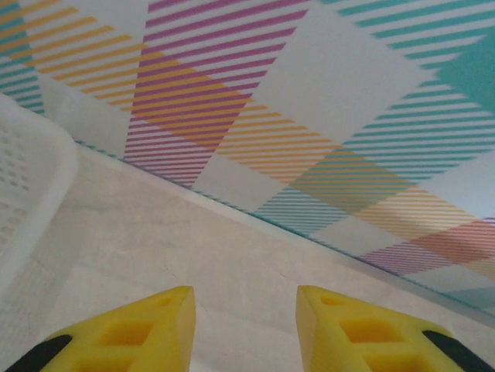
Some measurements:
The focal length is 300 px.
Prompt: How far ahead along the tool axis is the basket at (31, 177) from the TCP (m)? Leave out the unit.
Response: 0.167

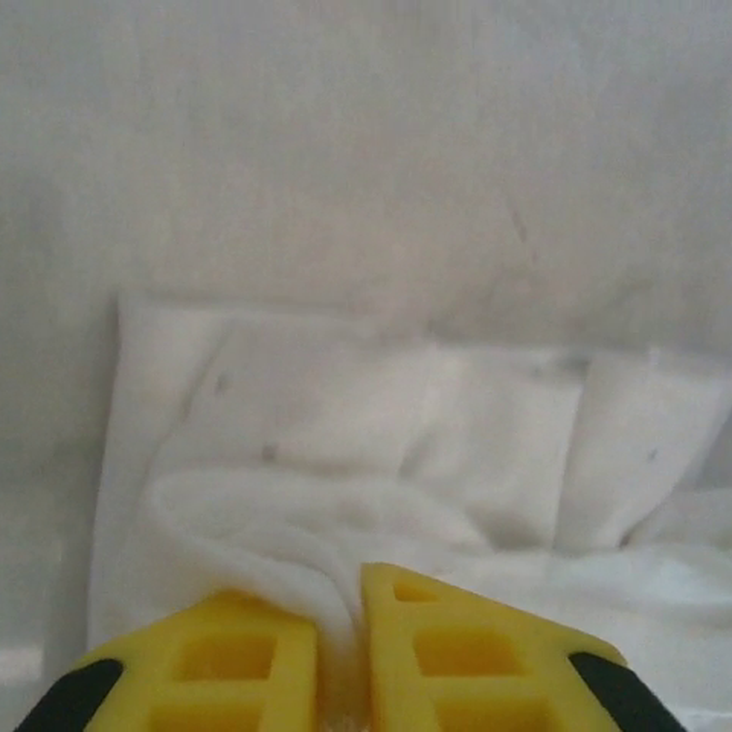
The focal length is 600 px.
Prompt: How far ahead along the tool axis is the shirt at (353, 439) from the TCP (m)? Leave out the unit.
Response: 0.057

